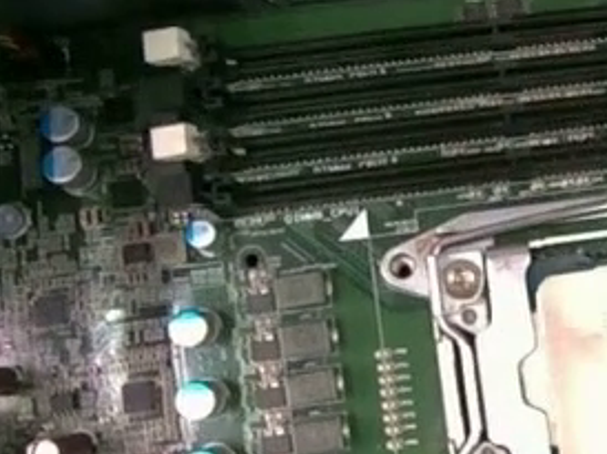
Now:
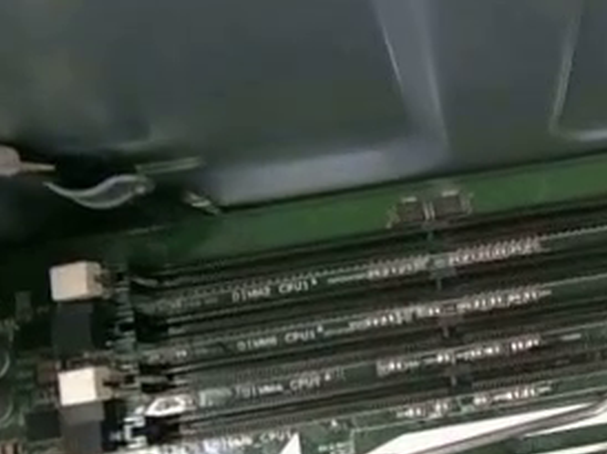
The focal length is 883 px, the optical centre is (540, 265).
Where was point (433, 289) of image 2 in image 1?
[496, 79]
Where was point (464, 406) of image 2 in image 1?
[521, 191]
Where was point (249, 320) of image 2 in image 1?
[322, 101]
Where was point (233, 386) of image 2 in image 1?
[306, 162]
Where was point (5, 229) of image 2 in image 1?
[94, 4]
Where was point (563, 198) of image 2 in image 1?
out of view
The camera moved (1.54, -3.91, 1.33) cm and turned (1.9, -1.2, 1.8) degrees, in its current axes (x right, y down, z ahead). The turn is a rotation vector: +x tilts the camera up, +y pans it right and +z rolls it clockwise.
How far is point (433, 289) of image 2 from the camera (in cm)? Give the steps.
Same point in image 1: (496, 79)
Lens distortion: small
Corrected for the turn = (496, 79) rotated by (-1.9, 1.2, -1.8) degrees = (509, 111)
Shift in y = 111 − 289 = -178 px
Pixels from centre = 111 − 265 = -154 px
Depth = (focal length × move down − pixels from centre × move ahead) ÷ shift = (883 × (-3.91) − (-154) × 1.33) ÷ (-178) = (-3452.53 − (-204.82)) ÷ (-178) = -3247.71 ÷ (-178) = 18.2 cm
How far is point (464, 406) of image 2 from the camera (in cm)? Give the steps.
Same point in image 1: (521, 191)
Lens distortion: small
Corrected for the turn = (521, 191) rotated by (-1.9, 1.2, -1.8) degrees = (538, 221)
Shift in y = 221 − 406 = -185 px
Pixels from centre = 221 − 265 = -44 px
Depth = (focal length × move down − pixels from centre × move ahead) ÷ shift = (883 × (-3.91) − (-44) × 1.33) ÷ (-185) = (-3452.53 − (-58.52)) ÷ (-185) = -3394.01 ÷ (-185) = 18.3 cm
